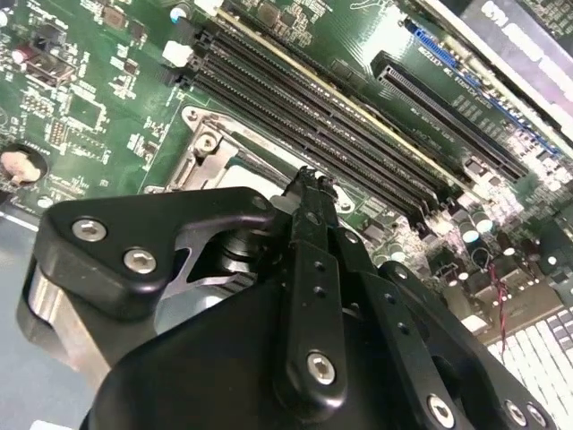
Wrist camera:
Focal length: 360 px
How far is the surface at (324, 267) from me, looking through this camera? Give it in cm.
Around 9.2cm.
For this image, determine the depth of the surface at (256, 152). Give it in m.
I'd say 0.177m.
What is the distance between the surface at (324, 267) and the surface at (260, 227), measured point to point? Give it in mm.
I'd say 25mm.
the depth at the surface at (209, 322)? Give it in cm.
Around 7.0cm.
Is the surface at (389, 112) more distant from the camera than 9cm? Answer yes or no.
yes
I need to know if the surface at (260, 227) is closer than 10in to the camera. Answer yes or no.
yes
